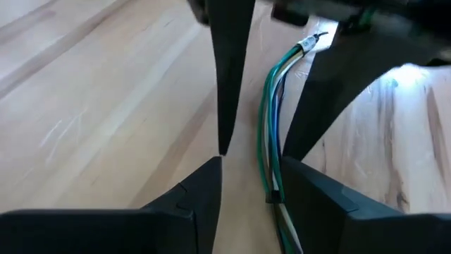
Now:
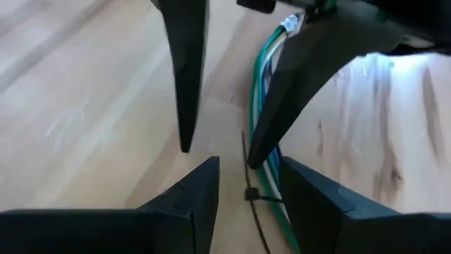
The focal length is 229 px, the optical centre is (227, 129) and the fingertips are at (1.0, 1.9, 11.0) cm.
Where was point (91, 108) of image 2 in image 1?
[93, 113]
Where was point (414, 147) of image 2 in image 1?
[420, 169]
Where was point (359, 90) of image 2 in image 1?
[362, 109]
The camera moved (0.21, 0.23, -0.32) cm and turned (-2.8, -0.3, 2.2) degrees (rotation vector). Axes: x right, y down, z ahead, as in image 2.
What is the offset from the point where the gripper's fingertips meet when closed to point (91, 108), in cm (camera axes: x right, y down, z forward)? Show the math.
In image 1: (93, 113)
Lens distortion: small
Corrected for the turn = (93, 113) rotated by (2.8, 0.3, -2.2) degrees = (93, 107)
Shift in x = 93 − 91 = 2 px, too small to triangulate
Estimated depth ≈ 14.3 cm
Right of the camera = (x − centre x) × depth ÷ focal length = (91 − 227) × 14.3 ÷ 229 = -8.5 cm
Down from the camera = (y − centre y) × depth ÷ focal length = (108 − 129) × 14.3 ÷ 229 = -1.3 cm
From the fingertips = (right, down, depth) − fingertips = (-8.5, -1.3, 14.3) − (1.0, 1.9, 11.0) = (-9.5, -3.2, 3.3) cm
Between the fingers? no
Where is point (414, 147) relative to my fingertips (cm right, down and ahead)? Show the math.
In image 1: (420, 169)
Lens distortion: small
Corrected for the turn = (420, 169) rotated by (2.8, 0.3, -2.2) degrees = (422, 150)
Shift in x = 422 − 414 = 8 px, too small to triangulate
Estimated depth ≈ 15.2 cm
Right of the camera ≈ 12.6 cm
Down from the camera ≈ 1.2 cm
From the fingertips = (right, down, depth) − fingertips = (12.6, 1.2, 15.2) − (1.0, 1.9, 11.0) = (11.6, -0.7, 4.2) cm
Between the fingers? no
